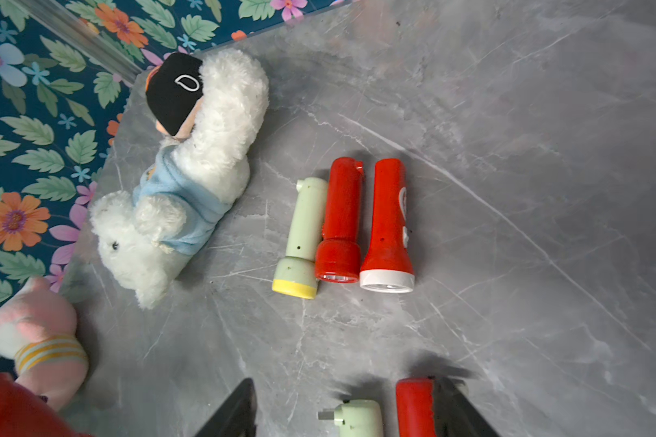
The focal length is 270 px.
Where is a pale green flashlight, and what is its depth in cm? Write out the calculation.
Location: (293, 278)
Opposite edges: (292, 295), (319, 178)
Size in the image = √((319 − 292)² + (295 − 178)²) = 120 px
True size ≈ 11.9 cm
Distance = focal length × true size / size in the image = 270 × 11.9 / 120 = 26.8 cm
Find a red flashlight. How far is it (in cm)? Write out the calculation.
Location: (337, 265)
Opposite edges: (336, 282), (344, 157)
Size in the image = √((344 − 336)² + (282 − 157)²) = 125 px
True size ≈ 12.1 cm
Distance = focal length × true size / size in the image = 270 × 12.1 / 125 = 26.1 cm
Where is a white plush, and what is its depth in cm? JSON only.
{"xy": [144, 265], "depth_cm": 32.1}
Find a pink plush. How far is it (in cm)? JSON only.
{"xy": [30, 329], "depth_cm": 39.0}
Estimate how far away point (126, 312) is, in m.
0.43
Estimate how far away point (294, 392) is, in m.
0.28
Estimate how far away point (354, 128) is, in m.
0.33
